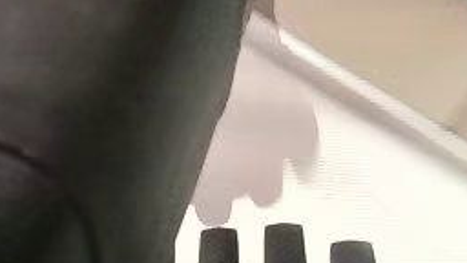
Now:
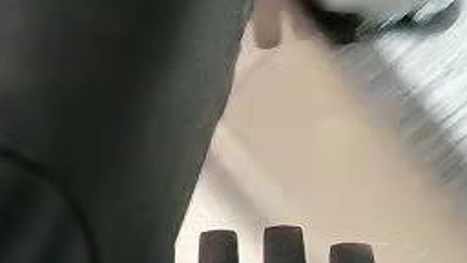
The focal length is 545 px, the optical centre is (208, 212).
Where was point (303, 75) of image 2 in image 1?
out of view
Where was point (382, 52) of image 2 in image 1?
out of view
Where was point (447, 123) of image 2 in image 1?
out of view
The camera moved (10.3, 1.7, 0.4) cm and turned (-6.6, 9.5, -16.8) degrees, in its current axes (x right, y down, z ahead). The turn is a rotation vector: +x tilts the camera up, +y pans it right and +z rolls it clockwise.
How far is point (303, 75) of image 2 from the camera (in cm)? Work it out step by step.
Same point in image 1: out of view, so can't triangulate
Depth by eye ≈ 33.5 cm
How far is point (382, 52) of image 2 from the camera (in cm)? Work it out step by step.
Same point in image 1: out of view, so can't triangulate
Depth by eye ≈ 50.8 cm
